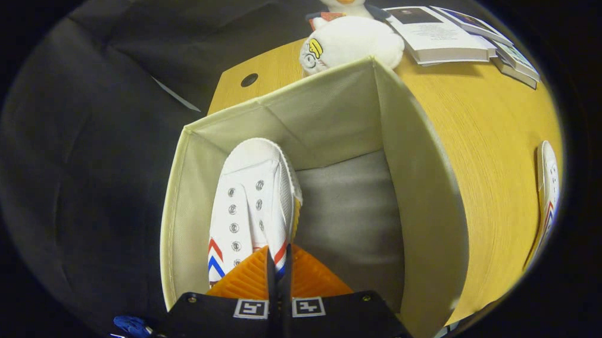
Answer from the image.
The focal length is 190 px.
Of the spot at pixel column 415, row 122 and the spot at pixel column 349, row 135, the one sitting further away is the spot at pixel column 349, row 135.
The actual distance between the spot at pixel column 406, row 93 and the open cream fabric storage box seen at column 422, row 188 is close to 2.8 in.
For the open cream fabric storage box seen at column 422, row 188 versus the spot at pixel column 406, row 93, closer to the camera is the spot at pixel column 406, row 93.
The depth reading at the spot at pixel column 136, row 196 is 21.3 in.
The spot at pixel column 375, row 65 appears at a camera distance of 4.5 in.
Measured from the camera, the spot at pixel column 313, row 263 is 4.3 in away.
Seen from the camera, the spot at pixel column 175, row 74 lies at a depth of 23.5 in.
